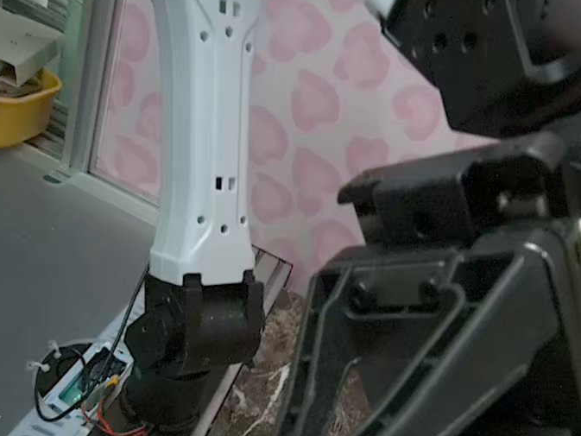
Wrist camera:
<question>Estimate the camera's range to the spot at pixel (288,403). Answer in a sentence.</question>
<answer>The image puts the spot at pixel (288,403) at a depth of 12.6 cm.</answer>
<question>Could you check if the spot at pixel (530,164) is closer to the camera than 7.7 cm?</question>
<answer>No</answer>
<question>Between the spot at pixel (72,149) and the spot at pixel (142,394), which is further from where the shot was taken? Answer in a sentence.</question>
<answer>Of the spot at pixel (142,394) and the spot at pixel (72,149), the one with the larger depth is the spot at pixel (72,149).</answer>
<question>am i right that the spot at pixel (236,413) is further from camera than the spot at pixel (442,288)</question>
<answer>Yes</answer>
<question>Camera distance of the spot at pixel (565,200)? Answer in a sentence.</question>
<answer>Measured from the camera, the spot at pixel (565,200) is 13.8 cm away.</answer>
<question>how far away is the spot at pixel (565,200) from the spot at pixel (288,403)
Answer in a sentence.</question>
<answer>The estimated distance from the spot at pixel (565,200) to the spot at pixel (288,403) is 8.1 cm.</answer>
